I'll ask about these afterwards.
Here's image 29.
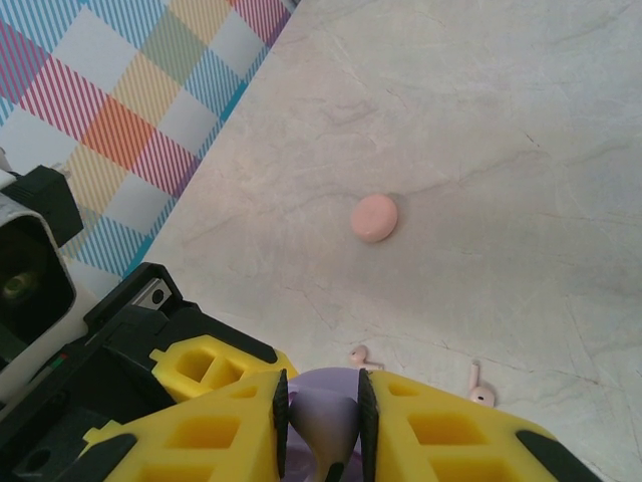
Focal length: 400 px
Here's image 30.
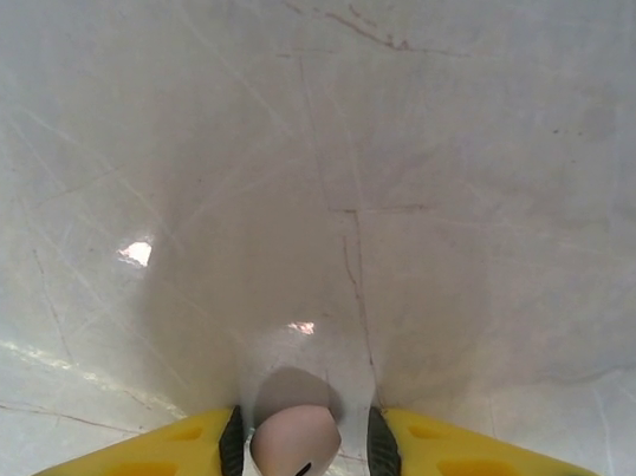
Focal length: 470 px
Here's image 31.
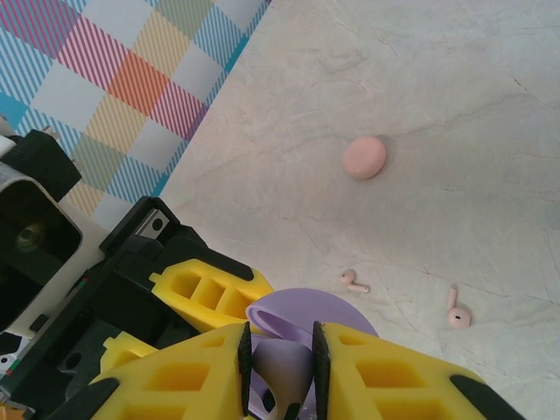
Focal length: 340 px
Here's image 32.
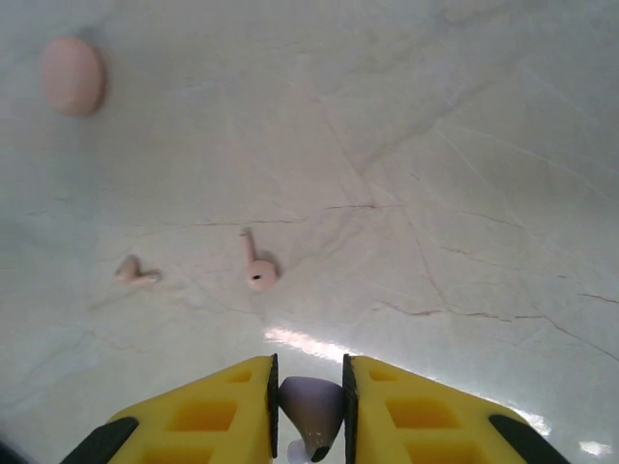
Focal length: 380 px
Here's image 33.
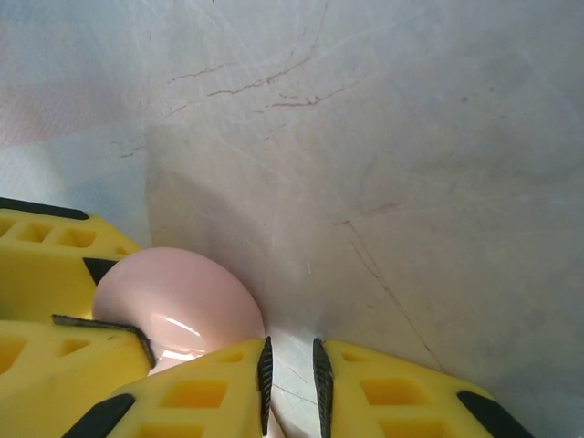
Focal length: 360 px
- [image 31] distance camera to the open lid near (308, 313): 102 mm
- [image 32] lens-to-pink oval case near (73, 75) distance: 238 mm
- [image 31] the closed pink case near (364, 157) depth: 372 mm
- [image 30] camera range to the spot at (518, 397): 87 mm
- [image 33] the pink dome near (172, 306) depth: 85 mm
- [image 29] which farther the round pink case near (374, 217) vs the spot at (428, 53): the spot at (428, 53)
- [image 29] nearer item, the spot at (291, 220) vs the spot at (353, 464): the spot at (353, 464)
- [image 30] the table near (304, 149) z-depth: 67 mm
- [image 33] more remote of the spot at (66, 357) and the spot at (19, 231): the spot at (19, 231)
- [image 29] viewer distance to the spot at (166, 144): 701 mm
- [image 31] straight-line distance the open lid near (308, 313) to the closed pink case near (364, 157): 297 mm
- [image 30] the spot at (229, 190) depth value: 69 mm
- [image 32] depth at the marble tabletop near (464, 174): 158 mm
